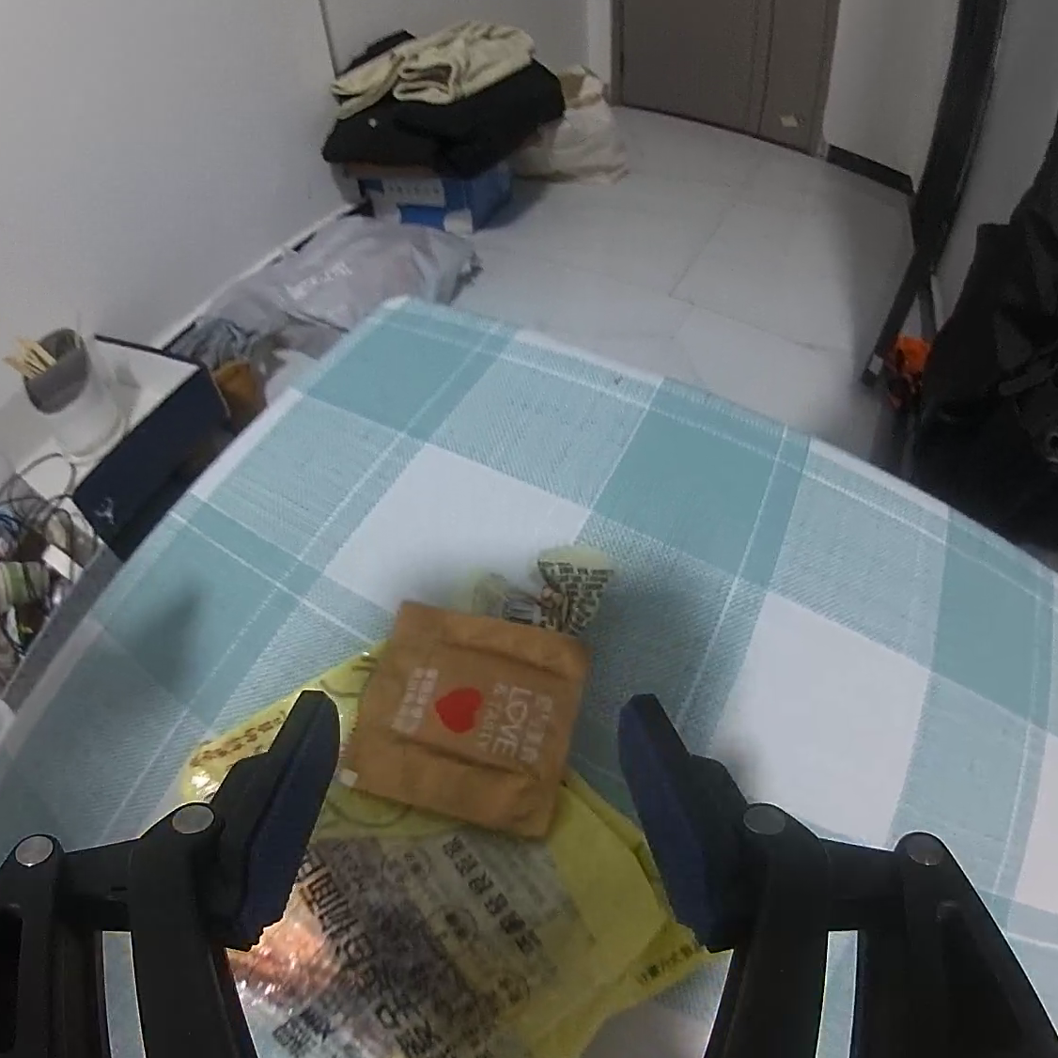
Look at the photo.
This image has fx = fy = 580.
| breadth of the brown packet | 6.2 cm |
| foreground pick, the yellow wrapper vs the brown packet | the yellow wrapper |
